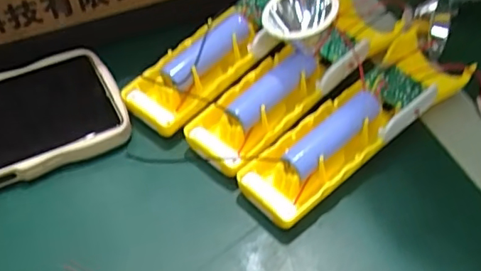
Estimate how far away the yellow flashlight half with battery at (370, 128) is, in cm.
31.9
